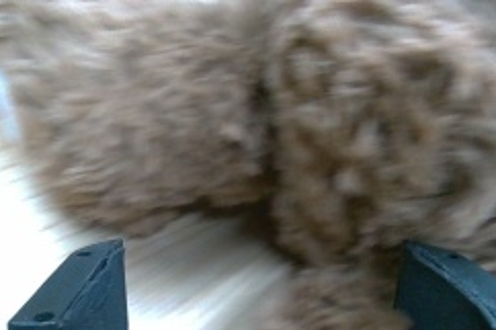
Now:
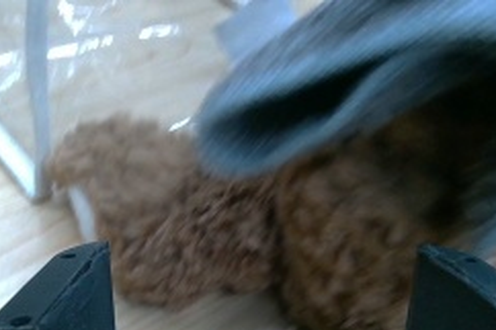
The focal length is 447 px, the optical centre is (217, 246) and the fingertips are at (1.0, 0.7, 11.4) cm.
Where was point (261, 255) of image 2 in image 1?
[245, 149]
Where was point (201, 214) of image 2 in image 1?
[156, 87]
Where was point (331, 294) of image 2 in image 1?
[338, 200]
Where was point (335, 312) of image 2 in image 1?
[342, 231]
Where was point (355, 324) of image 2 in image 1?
[371, 248]
